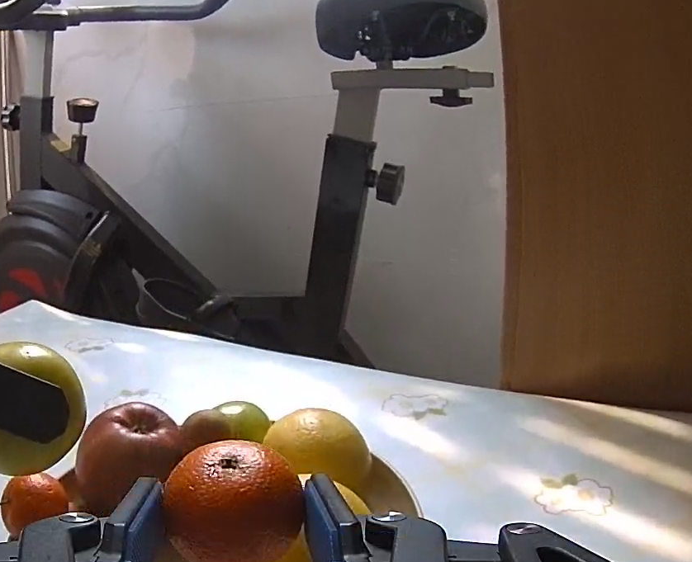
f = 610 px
<question>How far would I have to move to get from the exercise bike @ column 135, row 228 to pixel column 549, row 321 in a straight line? A rough figure will do.</question>
<answer>Roughly 71 centimeters in a straight line.</answer>
<question>Relative to the camera, is pixel column 381, row 187 nearer than the exercise bike @ column 135, row 228?</question>
<answer>Yes</answer>
<question>Need the farther of pixel column 672, row 491 and pixel column 259, row 7 from the camera.</question>
<answer>Pixel column 259, row 7 is the more distant one.</answer>
<question>Say the depth of pixel column 101, row 29. A rough figure will do.</question>
<answer>117 centimeters from the camera.</answer>
<question>What's the distance between pixel column 547, row 58 and pixel column 259, row 7? A rough figure will do.</question>
<answer>Around 81 centimeters, point to point.</answer>
<question>Determine whether pixel column 549, row 321 is positioned farther from the camera than pixel column 220, row 480.</question>
<answer>Yes</answer>
